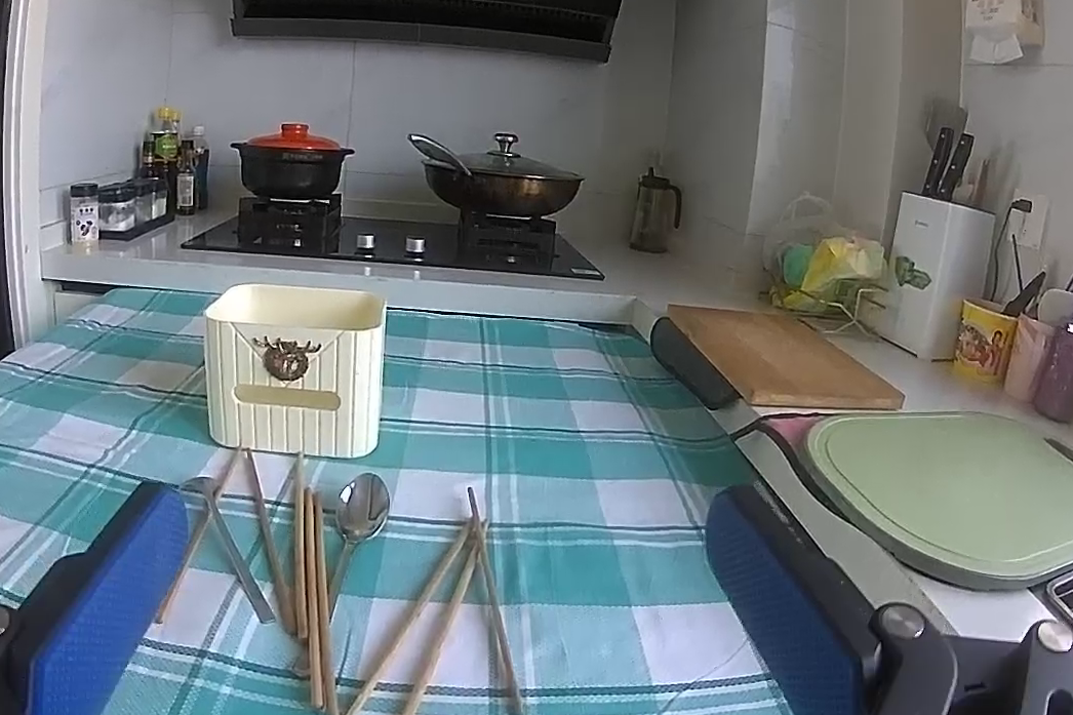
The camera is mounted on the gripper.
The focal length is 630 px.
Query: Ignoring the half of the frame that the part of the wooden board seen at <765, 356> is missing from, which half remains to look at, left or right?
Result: right
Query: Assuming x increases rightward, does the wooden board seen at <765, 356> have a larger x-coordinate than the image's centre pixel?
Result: yes
